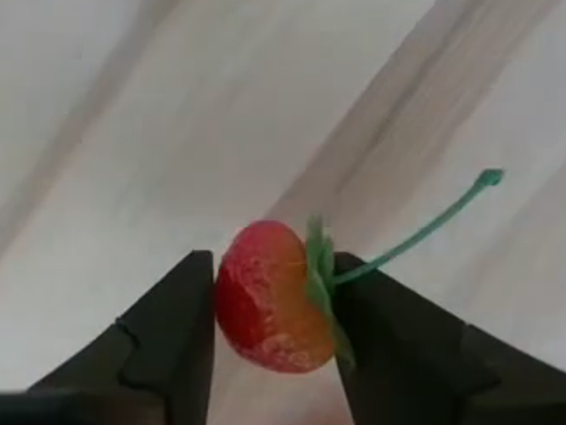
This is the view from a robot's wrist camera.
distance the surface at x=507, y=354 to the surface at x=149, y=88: 8 cm
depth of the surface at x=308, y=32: 12 cm
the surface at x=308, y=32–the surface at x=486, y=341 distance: 7 cm
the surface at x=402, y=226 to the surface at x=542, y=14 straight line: 5 cm
